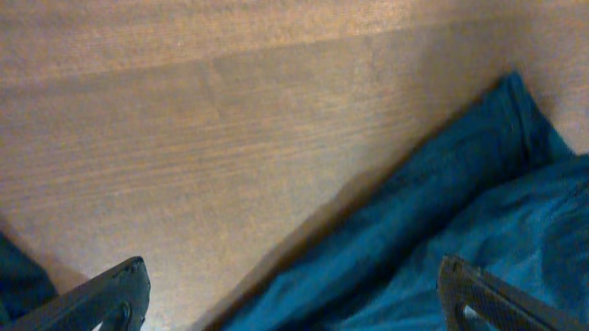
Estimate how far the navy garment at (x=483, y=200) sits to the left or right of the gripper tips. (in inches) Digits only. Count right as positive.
7.6
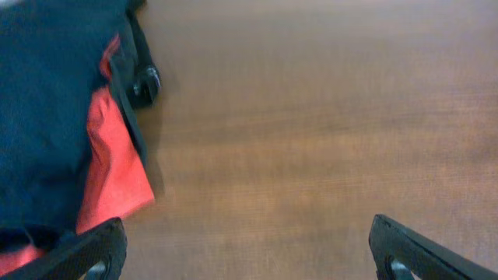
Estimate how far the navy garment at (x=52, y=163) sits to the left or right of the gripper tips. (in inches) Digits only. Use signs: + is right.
-6.7
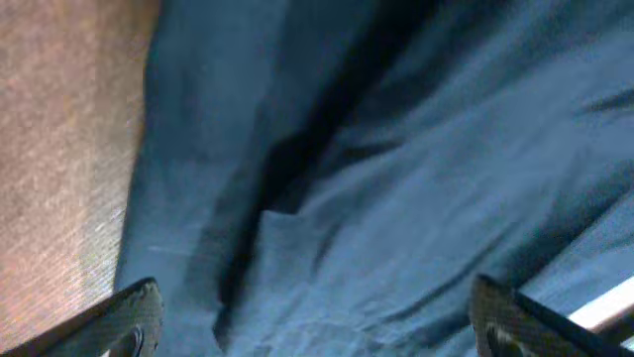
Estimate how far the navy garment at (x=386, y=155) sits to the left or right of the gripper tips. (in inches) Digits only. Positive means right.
1.3
